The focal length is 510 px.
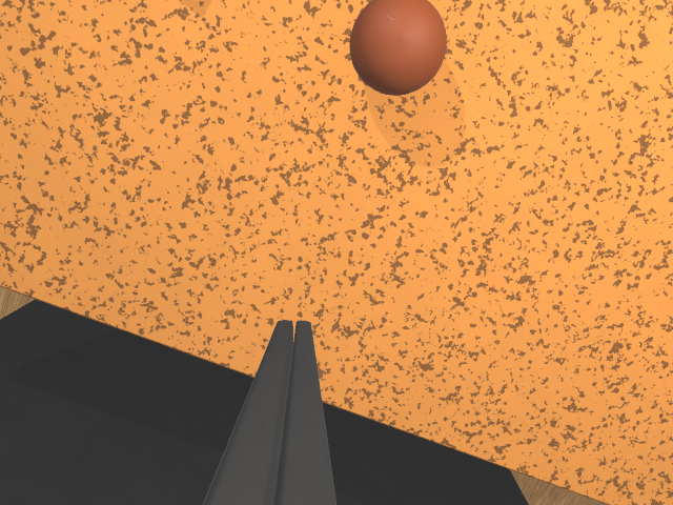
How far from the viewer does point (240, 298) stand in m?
0.364

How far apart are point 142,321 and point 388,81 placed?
0.237m

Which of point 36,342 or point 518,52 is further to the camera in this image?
point 36,342

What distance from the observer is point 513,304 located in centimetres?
37.0

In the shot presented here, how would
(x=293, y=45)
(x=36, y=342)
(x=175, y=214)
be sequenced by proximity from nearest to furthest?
(x=293, y=45)
(x=175, y=214)
(x=36, y=342)

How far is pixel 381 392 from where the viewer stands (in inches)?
15.11

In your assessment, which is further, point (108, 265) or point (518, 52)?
point (108, 265)

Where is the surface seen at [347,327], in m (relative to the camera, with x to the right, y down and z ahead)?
(0.008, 0.055, 0.371)

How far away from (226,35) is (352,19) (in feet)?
0.265

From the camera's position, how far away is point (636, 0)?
32.4 centimetres

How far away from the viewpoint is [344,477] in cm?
65.5

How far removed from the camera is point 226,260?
35.7 cm

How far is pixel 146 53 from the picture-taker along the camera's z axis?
325 mm

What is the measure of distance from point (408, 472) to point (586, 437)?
37.8cm

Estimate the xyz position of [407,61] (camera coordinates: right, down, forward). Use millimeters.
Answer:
(39, -104, 278)

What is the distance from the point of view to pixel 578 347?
14.90 inches

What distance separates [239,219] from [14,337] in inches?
19.00
